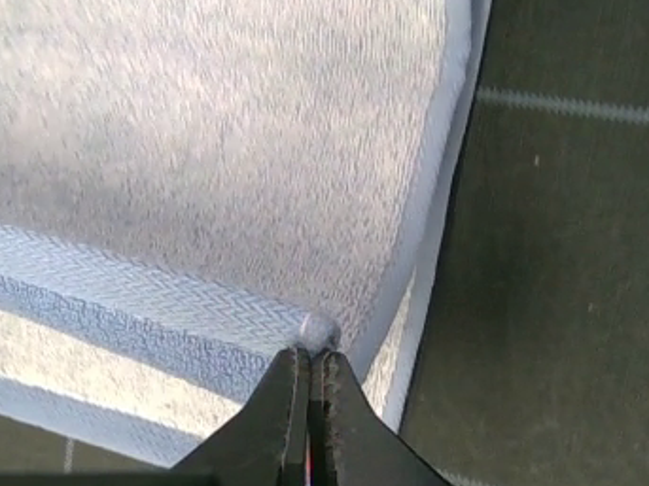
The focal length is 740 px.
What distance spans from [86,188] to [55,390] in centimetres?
7.5

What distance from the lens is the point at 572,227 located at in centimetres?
19.7

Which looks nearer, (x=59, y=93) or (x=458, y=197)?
(x=458, y=197)

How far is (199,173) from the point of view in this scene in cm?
23.4

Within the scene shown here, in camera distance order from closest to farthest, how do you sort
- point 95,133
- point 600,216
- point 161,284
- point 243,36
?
point 161,284
point 600,216
point 243,36
point 95,133

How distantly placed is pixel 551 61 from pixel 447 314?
0.074m

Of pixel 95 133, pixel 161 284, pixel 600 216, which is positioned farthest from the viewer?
pixel 95 133

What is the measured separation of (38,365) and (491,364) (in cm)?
16.2

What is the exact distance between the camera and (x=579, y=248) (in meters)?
0.196

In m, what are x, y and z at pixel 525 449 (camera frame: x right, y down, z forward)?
(0.056, 0.058, 0.204)

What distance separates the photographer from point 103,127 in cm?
24.6

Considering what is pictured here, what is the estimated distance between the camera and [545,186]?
19.9 cm

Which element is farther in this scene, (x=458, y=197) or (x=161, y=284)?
(x=458, y=197)

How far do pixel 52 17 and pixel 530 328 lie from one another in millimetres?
184

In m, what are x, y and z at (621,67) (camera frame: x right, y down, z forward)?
(0.076, -0.045, 0.191)

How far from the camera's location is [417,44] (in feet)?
0.677

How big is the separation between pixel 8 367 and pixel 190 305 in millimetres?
138

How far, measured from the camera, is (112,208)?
0.811 ft

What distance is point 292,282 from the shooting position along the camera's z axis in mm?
222

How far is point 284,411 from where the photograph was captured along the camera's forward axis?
107 mm

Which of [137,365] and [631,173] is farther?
[137,365]

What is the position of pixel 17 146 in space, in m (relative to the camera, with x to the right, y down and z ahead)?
(-0.107, -0.034, 0.260)

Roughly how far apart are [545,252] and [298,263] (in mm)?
71
